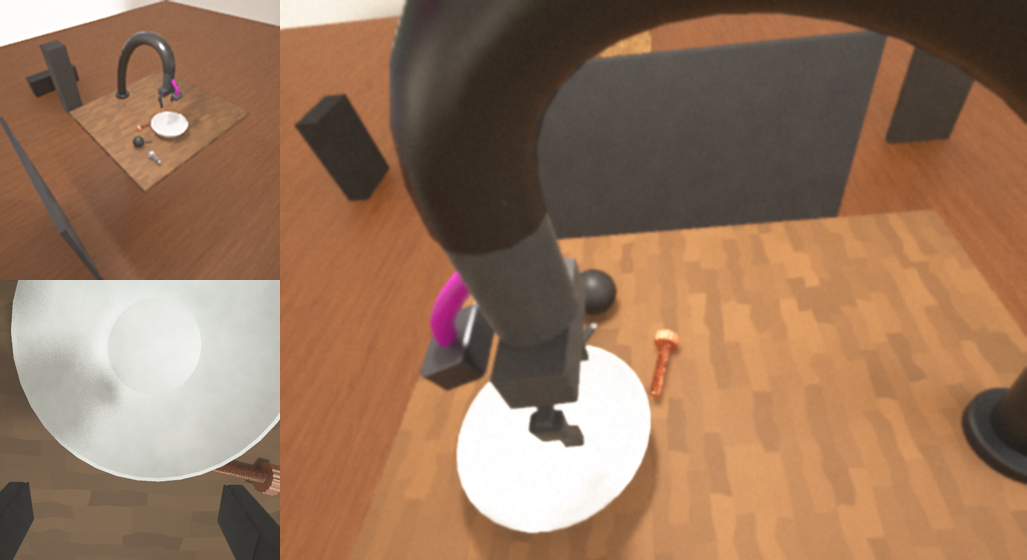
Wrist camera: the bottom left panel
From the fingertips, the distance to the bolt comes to 18.5cm.
